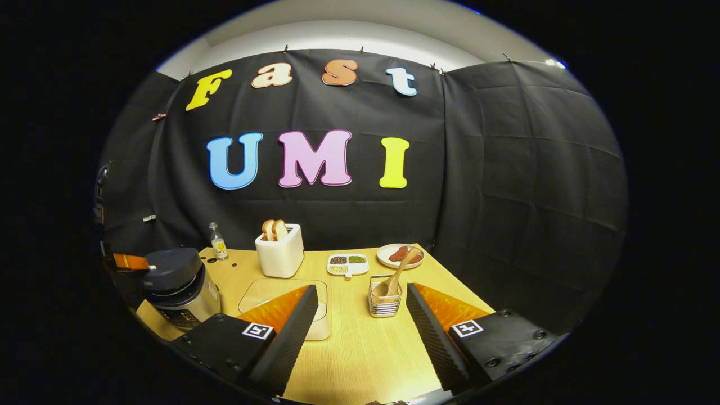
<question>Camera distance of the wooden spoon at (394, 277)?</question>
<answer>In camera coordinates, the wooden spoon at (394, 277) has a depth of 39.7 centimetres.</answer>
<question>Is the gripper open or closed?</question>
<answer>The gripper is open.</answer>
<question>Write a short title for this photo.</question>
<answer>Breakfast table beneath colorful lettering</answer>
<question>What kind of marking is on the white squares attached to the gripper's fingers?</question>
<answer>Black-and-white square tag patterns</answer>
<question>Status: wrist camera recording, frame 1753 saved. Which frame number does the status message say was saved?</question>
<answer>Frame 1753</answer>
